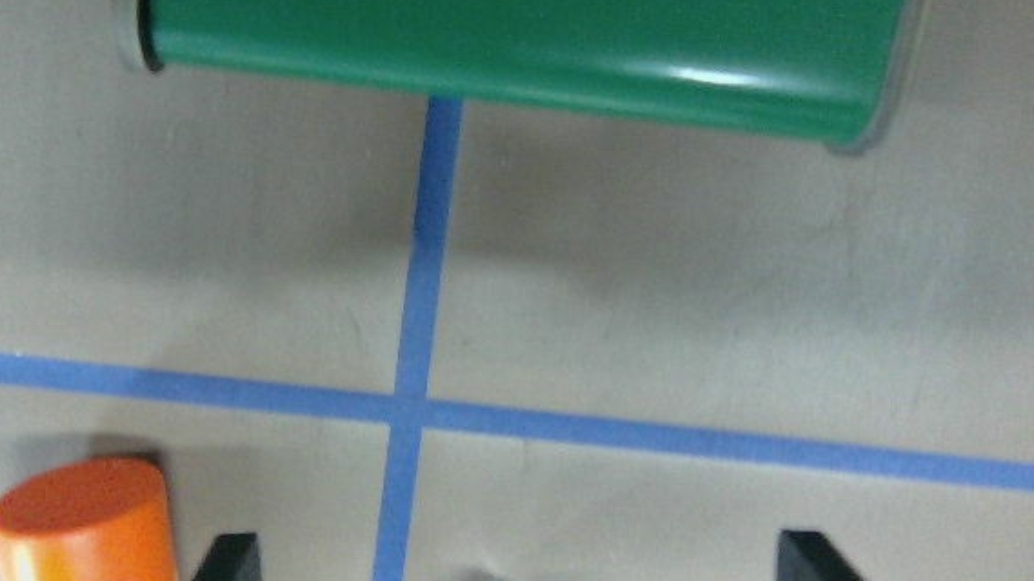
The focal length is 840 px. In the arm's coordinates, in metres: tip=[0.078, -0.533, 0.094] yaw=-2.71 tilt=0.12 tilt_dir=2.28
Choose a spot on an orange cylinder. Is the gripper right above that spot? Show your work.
Orange cylinder: at (82, 547)
Spot straight below the gripper: (487, 359)
Gap right in the image ≈ -0.108 m
Gap up in the image ≈ -0.034 m
Image right, in the arm's axes = (cos(yaw), sin(yaw)) = (cos(-2.71), sin(-2.71)) = (-0.908, -0.418)
Image up, in the arm's axes = (-sin(yaw), cos(yaw)) = (0.418, -0.908)
Move = gap right × image right + gap up × image up = -0.108 × (-0.908, -0.418) + (-0.034) × (0.418, -0.908) = (0.084, 0.076) m
Target = tip + move = (0.078, -0.533) + (0.084, 0.076) = (0.162, -0.457) m
Length of the move = √(0.084² + 0.076²) = 0.113 m
Lined up (within 0.02 m)? 0.113 ≥ 0.02, so no
